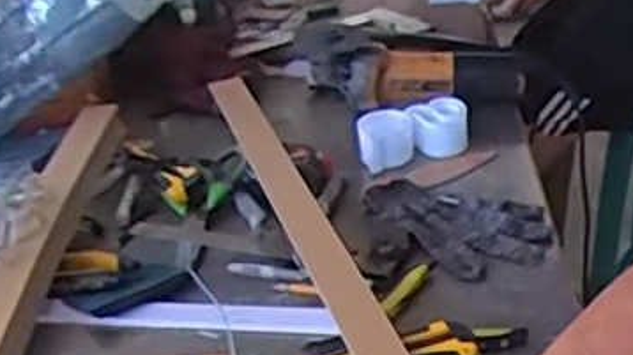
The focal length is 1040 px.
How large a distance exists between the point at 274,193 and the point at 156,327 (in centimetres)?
18.9

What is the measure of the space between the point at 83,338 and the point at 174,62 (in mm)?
542

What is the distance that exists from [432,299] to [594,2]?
0.775 meters

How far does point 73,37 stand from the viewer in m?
1.140

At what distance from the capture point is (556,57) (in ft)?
4.926

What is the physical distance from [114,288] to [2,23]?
0.373 meters

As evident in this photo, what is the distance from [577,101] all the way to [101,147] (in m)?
0.726

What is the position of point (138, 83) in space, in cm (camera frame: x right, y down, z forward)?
(-21.7, -11.4, 131.9)

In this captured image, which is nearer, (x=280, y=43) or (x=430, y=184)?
(x=430, y=184)

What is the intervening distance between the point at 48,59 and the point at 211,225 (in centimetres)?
28.7

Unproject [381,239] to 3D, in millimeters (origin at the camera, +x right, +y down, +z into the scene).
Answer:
(59, 57, 955)

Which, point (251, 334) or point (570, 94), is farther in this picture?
point (570, 94)

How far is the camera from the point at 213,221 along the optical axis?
3.363 ft

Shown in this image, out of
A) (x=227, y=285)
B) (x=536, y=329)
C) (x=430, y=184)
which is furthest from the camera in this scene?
(x=430, y=184)

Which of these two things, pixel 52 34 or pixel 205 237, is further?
pixel 52 34

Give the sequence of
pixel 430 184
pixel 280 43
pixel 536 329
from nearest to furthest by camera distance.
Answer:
1. pixel 536 329
2. pixel 430 184
3. pixel 280 43

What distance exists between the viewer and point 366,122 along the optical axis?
3.689 feet

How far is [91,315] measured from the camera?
2.958 ft

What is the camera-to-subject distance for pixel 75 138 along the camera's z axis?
1.143 m

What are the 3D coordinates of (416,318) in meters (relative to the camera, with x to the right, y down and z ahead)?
(0.083, 0.117, 0.855)

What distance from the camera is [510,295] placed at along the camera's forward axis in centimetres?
87.3

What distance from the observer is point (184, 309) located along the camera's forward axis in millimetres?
894

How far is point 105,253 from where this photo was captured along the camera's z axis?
0.948 m
